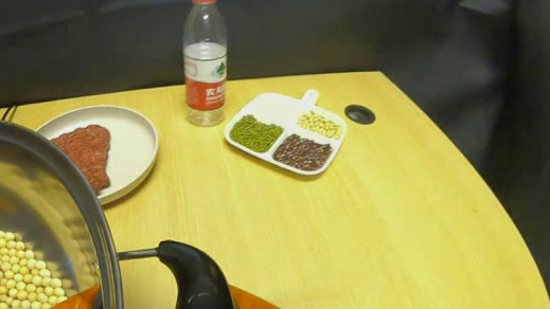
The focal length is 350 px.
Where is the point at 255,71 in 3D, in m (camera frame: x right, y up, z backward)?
(-0.030, 0.178, -0.635)

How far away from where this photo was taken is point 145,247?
13.62 inches

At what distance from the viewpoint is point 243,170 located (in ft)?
1.495

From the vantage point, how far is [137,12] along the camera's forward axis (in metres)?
0.483

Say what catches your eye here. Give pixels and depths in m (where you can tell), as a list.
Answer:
- water bottle (205, 59)
- wooden table (375, 259): 0.362 m

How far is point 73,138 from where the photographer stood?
417 mm

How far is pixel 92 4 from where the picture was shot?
0.443 meters

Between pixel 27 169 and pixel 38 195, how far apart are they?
0.71 inches

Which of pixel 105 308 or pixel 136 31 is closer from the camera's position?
pixel 105 308

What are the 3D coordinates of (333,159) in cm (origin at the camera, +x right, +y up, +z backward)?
(8.5, -0.8, -48.8)

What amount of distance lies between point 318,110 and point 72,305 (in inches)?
19.53

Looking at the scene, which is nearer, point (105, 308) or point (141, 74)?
point (105, 308)

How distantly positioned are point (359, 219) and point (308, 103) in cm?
24.4

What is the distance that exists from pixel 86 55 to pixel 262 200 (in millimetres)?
410

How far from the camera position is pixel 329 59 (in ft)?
2.180

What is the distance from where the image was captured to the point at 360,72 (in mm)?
708

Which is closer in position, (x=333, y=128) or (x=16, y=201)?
(x=16, y=201)

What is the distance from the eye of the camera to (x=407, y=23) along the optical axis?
63.9cm
